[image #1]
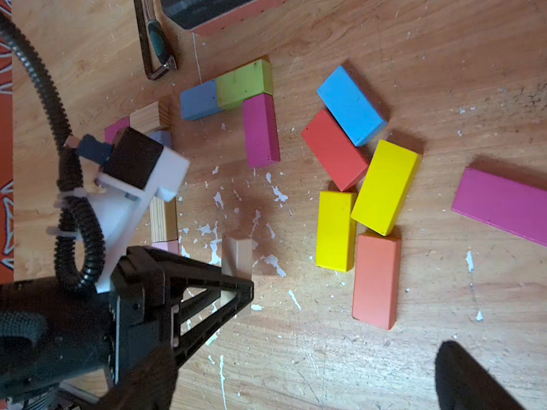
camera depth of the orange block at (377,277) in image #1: 9 in
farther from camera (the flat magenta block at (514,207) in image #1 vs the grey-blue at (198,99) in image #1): the grey-blue
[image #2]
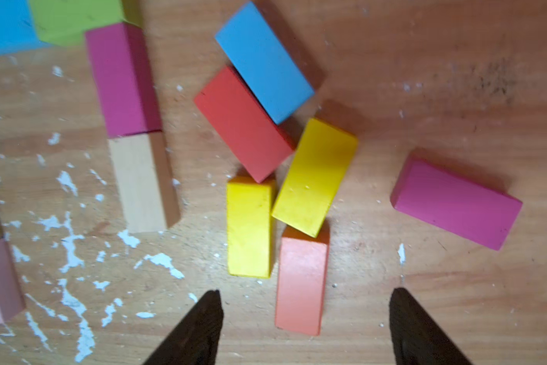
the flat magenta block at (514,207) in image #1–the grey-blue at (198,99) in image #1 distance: 12 in
